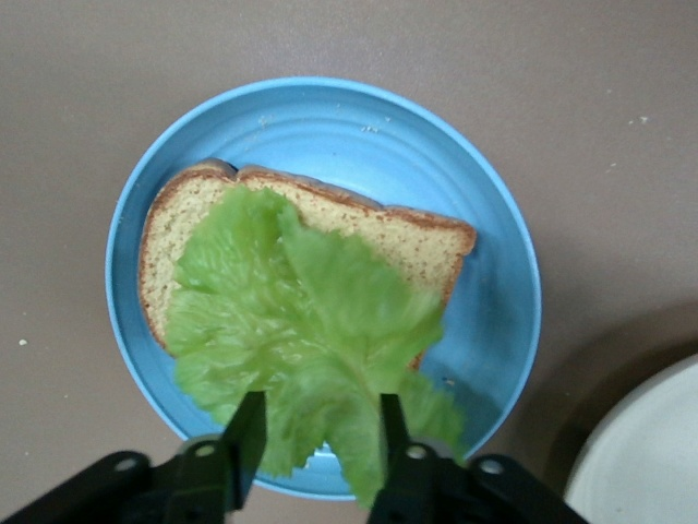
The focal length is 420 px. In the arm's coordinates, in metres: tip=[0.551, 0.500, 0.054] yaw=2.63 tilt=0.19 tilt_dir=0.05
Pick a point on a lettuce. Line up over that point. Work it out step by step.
Lettuce: pixel (293, 326)
Going straight down, the gripper lands at: (326, 410)
Gap right in the image ≈ -0.016 m
Gap up in the image ≈ 0.030 m
Image right, in the arm's axes = (cos(yaw), sin(yaw)) = (cos(2.63), sin(2.63)) = (-0.872, 0.490)
Image up, in the arm's axes = (-sin(yaw), cos(yaw)) = (-0.490, -0.872)
Move = gap right × image right + gap up × image up = -0.016 × (-0.872, 0.490) + 0.030 × (-0.490, -0.872) = (-0.001, -0.034) m
Goal = tip + move = (0.551, 0.500) + (-0.001, -0.034) = (0.550, 0.466) m
Length of the move = √((-0.001)² + (-0.034)²) = 0.034 m
Lined up before the move (within 0.02 m)? 0.034 ≥ 0.02, so no
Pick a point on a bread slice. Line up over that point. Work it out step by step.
Bread slice: pixel (404, 240)
Going straight down, the gripper lands at: (326, 410)
Gap right in the image ≈ 0.029 m
Gap up in the image ≈ 0.065 m
Image right, in the arm's axes = (cos(yaw), sin(yaw)) = (cos(2.63), sin(2.63)) = (-0.872, 0.490)
Image up, in the arm's axes = (-sin(yaw), cos(yaw)) = (-0.490, -0.872)
Move = gap right × image right + gap up × image up = 0.029 × (-0.872, 0.490) + 0.065 × (-0.490, -0.872) = (-0.057, -0.042) m
Goal = tip + move = (0.551, 0.500) + (-0.057, -0.042) = (0.494, 0.458) m
Length of the move = √((-0.057)² + (-0.042)²) = 0.071 m
Lined up before the move (within 0.02 m)? 0.071 ≥ 0.02, so no
